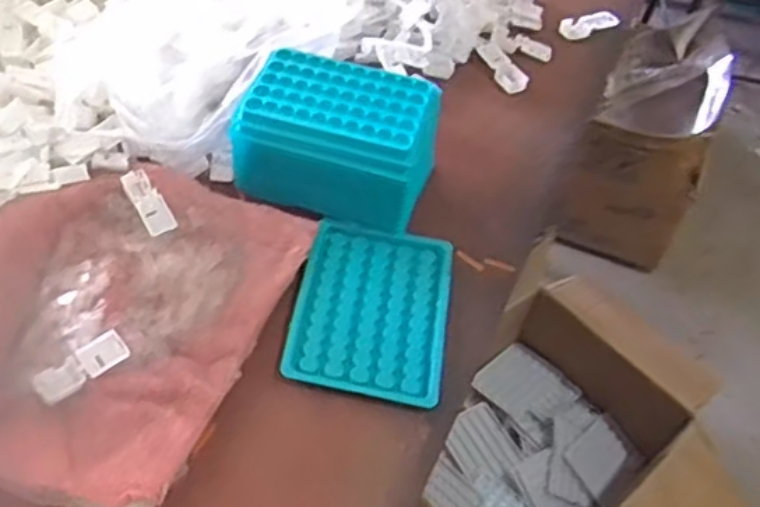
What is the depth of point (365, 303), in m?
0.519
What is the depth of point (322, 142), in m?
0.549
